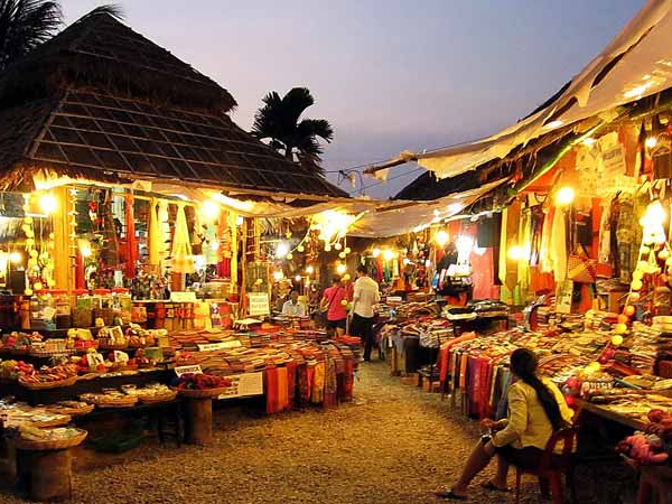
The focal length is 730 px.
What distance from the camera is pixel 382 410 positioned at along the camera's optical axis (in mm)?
9228

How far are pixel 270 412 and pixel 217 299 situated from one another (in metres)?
2.48

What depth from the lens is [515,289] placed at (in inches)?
425

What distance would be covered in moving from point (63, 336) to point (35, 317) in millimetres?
409

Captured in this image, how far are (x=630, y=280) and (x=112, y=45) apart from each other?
809 centimetres

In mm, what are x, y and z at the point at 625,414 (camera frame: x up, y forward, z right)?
(-1107, 5116, 1960)

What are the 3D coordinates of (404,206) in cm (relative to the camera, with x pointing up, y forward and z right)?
(66, 1071, 99)

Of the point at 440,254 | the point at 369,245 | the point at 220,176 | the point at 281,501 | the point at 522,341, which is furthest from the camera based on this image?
the point at 369,245

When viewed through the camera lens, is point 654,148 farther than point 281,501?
Yes

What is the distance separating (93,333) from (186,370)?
110 cm

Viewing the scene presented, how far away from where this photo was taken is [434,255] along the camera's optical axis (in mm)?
14333

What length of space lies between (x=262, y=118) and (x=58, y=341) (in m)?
16.8

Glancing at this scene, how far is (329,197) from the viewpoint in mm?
11310

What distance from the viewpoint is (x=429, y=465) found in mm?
6733

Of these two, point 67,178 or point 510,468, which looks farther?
point 67,178

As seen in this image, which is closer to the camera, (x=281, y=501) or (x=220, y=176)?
(x=281, y=501)

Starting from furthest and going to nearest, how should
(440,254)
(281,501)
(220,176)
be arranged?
(440,254) → (220,176) → (281,501)

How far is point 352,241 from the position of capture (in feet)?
60.5

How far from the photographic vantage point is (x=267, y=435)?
7.85m

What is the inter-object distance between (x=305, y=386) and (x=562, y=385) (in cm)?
367

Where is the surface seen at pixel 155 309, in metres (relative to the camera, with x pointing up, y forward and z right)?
(-0.73, 9.14, -2.29)

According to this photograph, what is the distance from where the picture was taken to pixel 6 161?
8189 mm

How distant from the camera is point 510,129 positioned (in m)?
5.82
